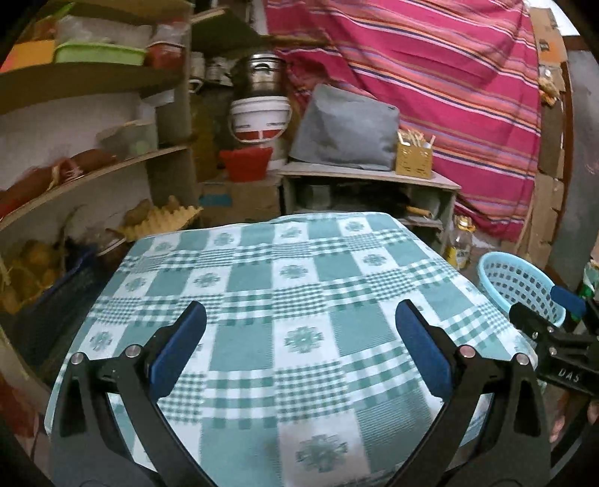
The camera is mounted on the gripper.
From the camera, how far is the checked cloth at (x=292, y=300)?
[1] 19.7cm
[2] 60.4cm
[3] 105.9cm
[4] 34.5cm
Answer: [4]
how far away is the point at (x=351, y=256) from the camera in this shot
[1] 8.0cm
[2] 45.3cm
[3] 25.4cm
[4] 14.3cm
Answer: [2]
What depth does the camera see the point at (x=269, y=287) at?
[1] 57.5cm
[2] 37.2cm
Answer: [2]
